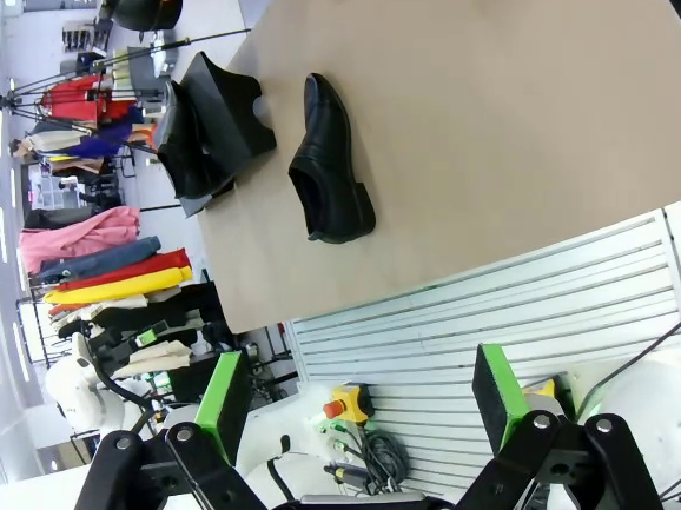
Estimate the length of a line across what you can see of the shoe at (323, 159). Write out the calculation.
Real span ~ 9.4 cm
Endpoints: (288, 169), (350, 152)
Span in pixels = sqrt((350 - 288)**2 + (169 - 152)**2) = 64 px
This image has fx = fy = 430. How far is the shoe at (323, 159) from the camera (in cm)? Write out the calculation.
Distance from the camera = focal length * real span / span in pixels = 430 * 9.4 / 64 = 63.2 cm
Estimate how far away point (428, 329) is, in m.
0.78
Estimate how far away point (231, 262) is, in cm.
107.2
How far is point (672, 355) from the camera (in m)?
0.43
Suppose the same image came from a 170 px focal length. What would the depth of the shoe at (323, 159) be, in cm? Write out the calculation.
Distance from the camera = focal length * real span / span in pixels = 170 * 9.4 / 64 = 25.0 cm
